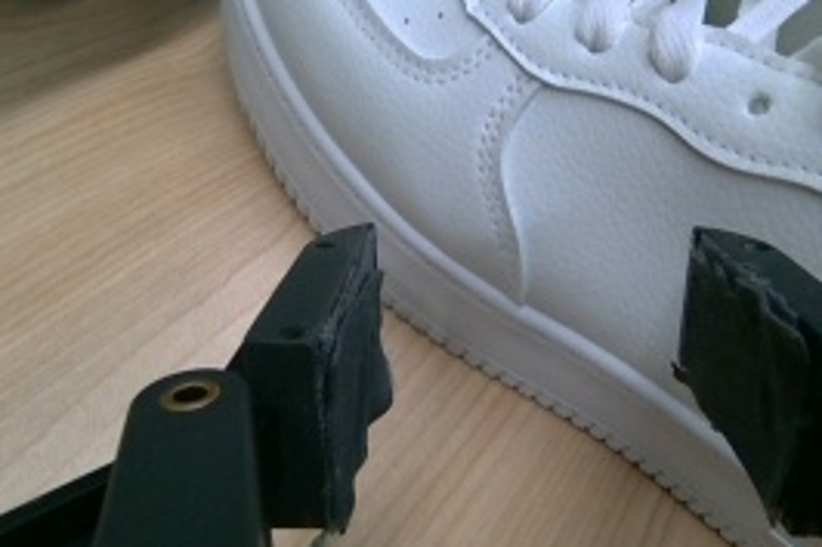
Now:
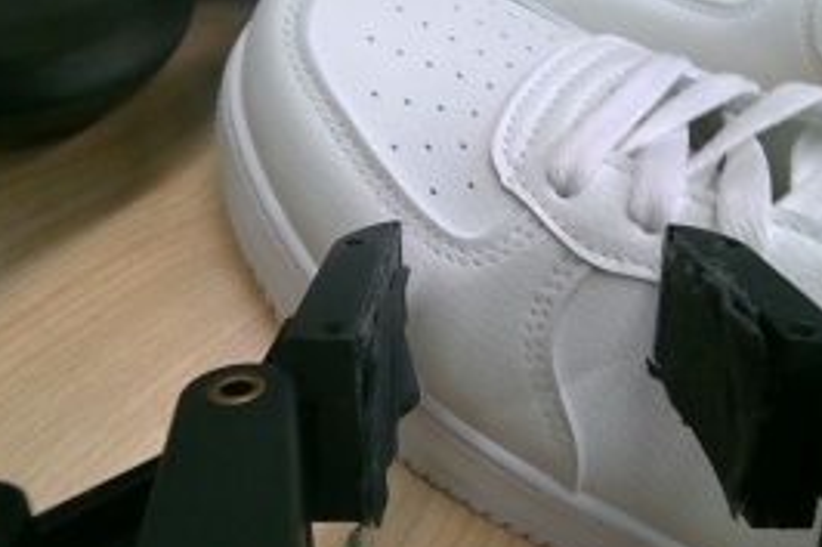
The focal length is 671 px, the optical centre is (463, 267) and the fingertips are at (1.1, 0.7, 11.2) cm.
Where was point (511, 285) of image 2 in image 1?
[469, 101]
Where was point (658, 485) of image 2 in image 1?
[595, 293]
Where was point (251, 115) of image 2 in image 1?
out of view
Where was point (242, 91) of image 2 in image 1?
out of view
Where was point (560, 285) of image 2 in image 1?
[513, 101]
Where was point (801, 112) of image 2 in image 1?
out of view
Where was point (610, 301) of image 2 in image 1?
[556, 114]
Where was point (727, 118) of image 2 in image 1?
out of view
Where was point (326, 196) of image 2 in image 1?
[311, 24]
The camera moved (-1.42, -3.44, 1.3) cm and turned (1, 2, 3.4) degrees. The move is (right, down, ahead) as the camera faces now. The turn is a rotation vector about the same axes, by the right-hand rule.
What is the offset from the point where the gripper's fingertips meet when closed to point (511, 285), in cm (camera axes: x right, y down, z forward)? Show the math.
Same point in image 1: (469, 101)
Lens distortion: small
Corrected for the turn = (469, 101) rotated by (-1, -2, -3.4) degrees = (436, 114)
Disparity in y = 114 - 285 = -171 px
Pixels from centre = 114 - 267 = -153 px
Depth = (focal length * move down - pixels from centre * move ahead) / disparity = (671 * (-3.44) - (-153) * 1.3) / (-171) = (-2308.24 - (-198.9)) / (-171) = -2109.34 / (-171) = 12.3 cm
Right of the camera = (x - centre x) * depth / focal length = (511 - 463) * 12.3 / 671 = 0.9 cm
Down from the camera = (y - centre y) * depth / focal length = (285 - 267) * 12.3 / 671 = 0.3 cm
Offset = (right, down, depth) - fingertips = (0.9, 0.3, 12.3) - (1.1, 0.7, 11.2) = (-0.2, -0.4, 1.1) cm
Between the fingers? maybe
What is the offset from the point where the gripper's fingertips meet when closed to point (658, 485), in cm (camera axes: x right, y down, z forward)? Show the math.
Same point in image 1: (595, 293)
Lens distortion: small
Corrected for the turn = (595, 293) rotated by (-1, -2, -3.4) degrees = (573, 297)
Disparity in y = 297 - 485 = -188 px
Pixels from centre = 297 - 267 = 30 px
Depth = (focal length * move down - pixels from centre * move ahead) / disparity = (671 * (-3.44) - 30 * 1.3) / (-188) = (-2308.24 - 39) / (-188) = -2347.24 / (-188) = 12.5 cm
Right of the camera = (x - centre x) * depth / focal length = (658 - 463) * 12.5 / 671 = 3.6 cm
Down from the camera = (y - centre y) * depth / focal length = (485 - 267) * 12.5 / 671 = 4.1 cm
Offset = (right, down, depth) - fingertips = (3.6, 4.1, 12.5) - (1.1, 0.7, 11.2) = (2.5, 3.4, 1.3) cm
Between the fingers? no
